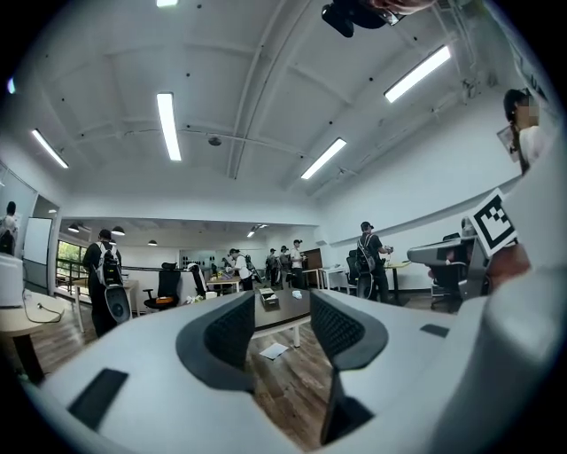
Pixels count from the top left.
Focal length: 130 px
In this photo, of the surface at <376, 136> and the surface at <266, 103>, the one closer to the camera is the surface at <266, 103>.
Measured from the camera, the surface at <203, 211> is 286 centimetres away.
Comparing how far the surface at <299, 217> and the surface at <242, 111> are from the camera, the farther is the surface at <299, 217>.
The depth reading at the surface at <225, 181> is 327 centimetres.
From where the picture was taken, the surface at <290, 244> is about 626 centimetres away.
